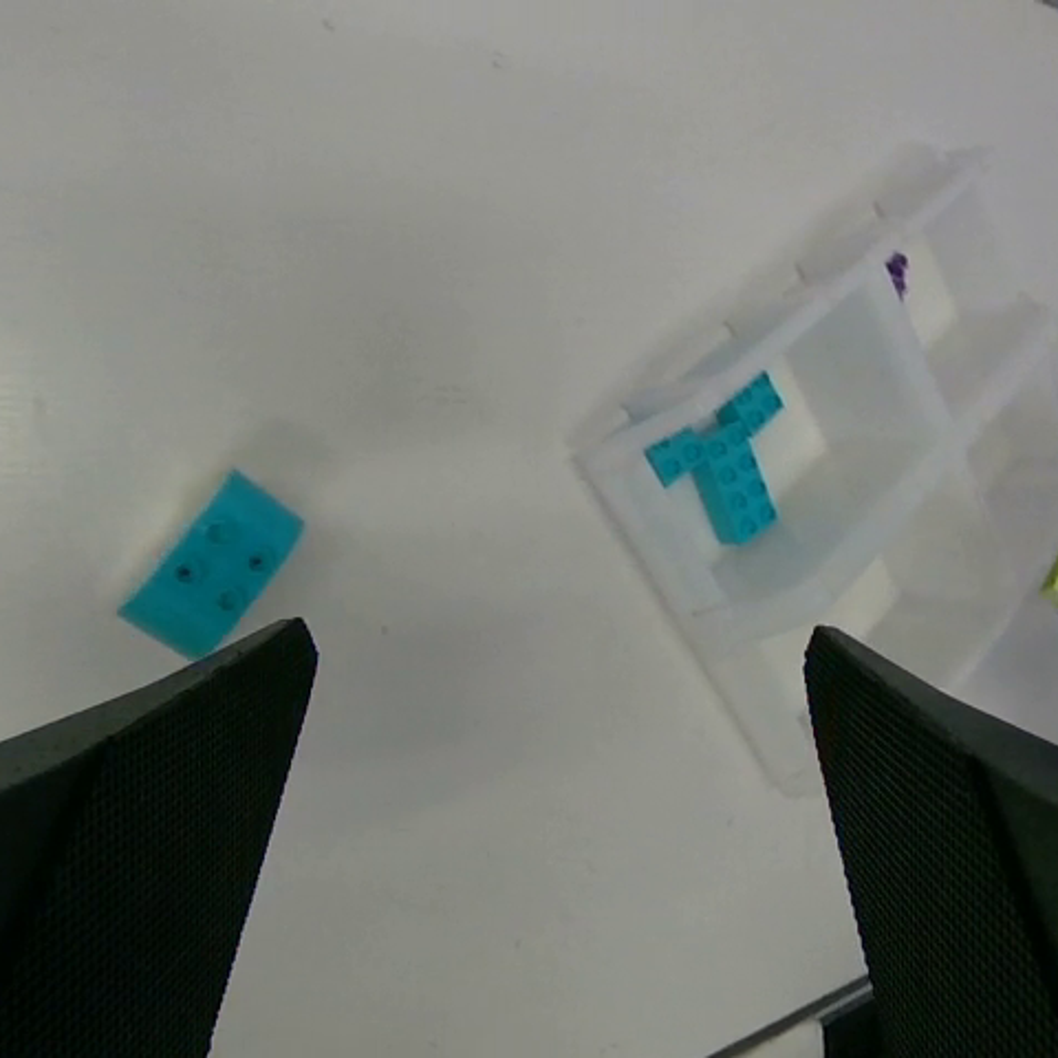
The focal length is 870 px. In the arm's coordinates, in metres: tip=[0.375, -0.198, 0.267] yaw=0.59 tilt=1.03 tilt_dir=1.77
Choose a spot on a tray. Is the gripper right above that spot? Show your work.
Tray: at (770, 739)
Where the gripper would land: (253, 589)
Gap right in the picture ~ 0.272 m
Gap up in the picture ~ -0.084 m
Picture right, in the arm's axes = (cos(yaw), sin(yaw)) = (cos(0.59), sin(0.59)) = (0.831, 0.556)
Picture up, in the arm's axes = (-sin(yaw), cos(yaw)) = (-0.556, 0.831)
Move = gap right * picture right + gap up * picture up = 0.272 * (0.831, 0.556) + (-0.084) * (-0.556, 0.831) = (0.273, 0.081) m
New position = tip + move = (0.375, -0.198) + (0.273, 0.081) = (0.648, -0.117) m
Distance to move = sqrt(0.273**2 + 0.081**2) = 0.285 m
Lined up (within 0.02 m)? 0.285 >= 0.02, so no
